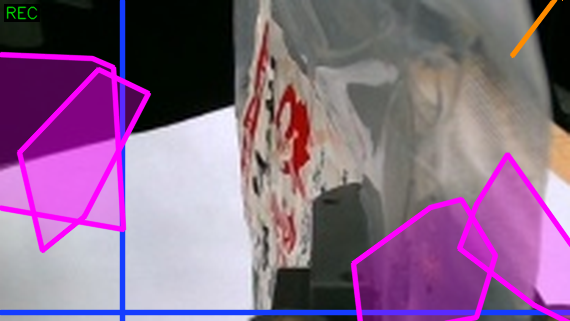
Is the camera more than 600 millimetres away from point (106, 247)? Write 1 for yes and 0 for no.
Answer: 0
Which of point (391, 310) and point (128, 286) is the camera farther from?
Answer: point (128, 286)
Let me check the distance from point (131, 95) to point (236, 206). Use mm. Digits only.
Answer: 584
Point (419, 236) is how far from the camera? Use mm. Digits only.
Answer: 68
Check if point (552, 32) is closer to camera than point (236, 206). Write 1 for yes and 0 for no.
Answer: 0
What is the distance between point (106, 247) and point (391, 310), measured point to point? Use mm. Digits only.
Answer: 446
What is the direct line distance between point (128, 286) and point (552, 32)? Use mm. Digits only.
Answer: 1441
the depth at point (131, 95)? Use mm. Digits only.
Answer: 1039
